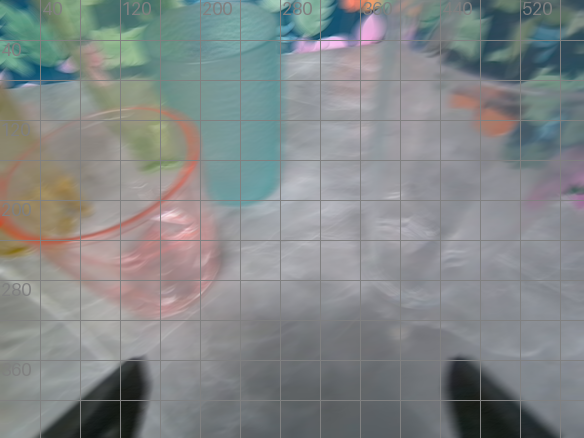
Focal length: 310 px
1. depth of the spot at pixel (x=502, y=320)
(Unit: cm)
18.1
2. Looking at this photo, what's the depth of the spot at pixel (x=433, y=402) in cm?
15.9
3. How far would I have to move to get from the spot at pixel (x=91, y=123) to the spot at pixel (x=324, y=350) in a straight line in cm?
17.0
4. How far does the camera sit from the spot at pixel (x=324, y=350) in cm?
17.6
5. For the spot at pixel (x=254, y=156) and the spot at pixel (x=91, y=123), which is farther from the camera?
spot at pixel (x=254, y=156)
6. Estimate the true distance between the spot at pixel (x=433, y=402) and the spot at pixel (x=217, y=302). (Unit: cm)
12.7
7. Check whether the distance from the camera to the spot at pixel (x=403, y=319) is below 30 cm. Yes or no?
yes
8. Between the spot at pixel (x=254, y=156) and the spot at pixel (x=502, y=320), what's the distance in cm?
17.5
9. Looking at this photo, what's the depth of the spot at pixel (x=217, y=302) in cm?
19.5
